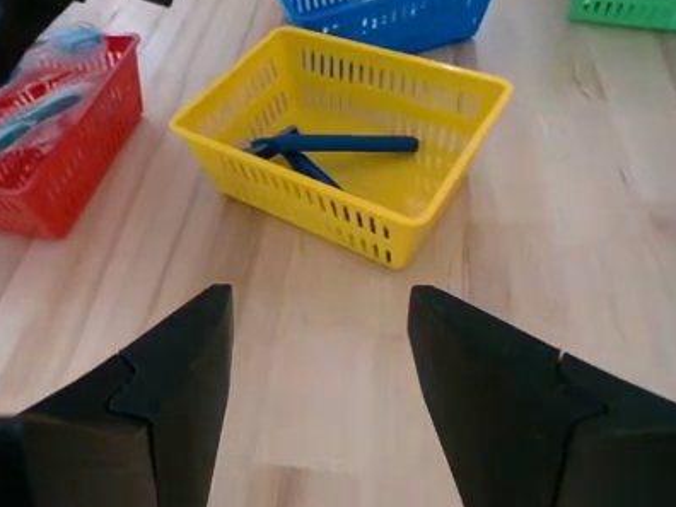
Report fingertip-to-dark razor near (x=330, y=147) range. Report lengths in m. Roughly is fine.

0.22 meters

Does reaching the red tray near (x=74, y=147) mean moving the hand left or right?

Left

